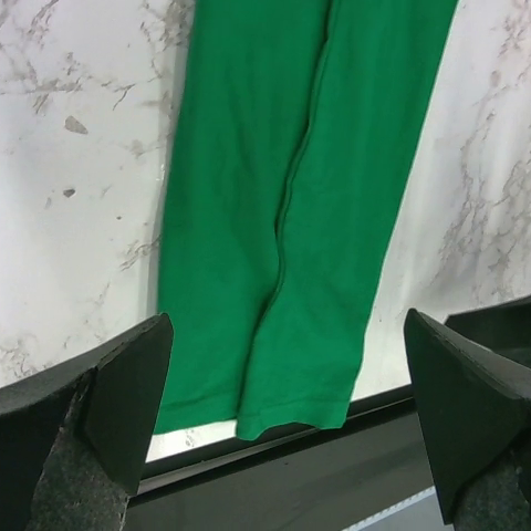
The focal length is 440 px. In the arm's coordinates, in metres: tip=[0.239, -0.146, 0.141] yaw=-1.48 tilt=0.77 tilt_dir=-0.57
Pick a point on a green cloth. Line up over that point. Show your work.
Green cloth: at (308, 93)
Spot straight below the gripper: (177, 246)
Gap right in the image ≈ 0.086 m
Gap up in the image ≈ 0.087 m
Image right, in the arm's axes = (cos(yaw), sin(yaw)) = (cos(-1.48), sin(-1.48)) = (0.091, -0.996)
Image up, in the arm's axes = (-sin(yaw), cos(yaw)) = (0.996, 0.091)
Move = gap right · image right + gap up · image up = 0.086 · (0.091, -0.996) + 0.087 · (0.996, 0.091) = (0.094, -0.078) m
Goal = tip + move = (0.239, -0.146) + (0.094, -0.078) = (0.333, -0.224) m
Distance to move = √(0.094² + (-0.078)²) = 0.122 m
Lined up to begin with (within 0.02 m)? 0.122 ≥ 0.02, so no
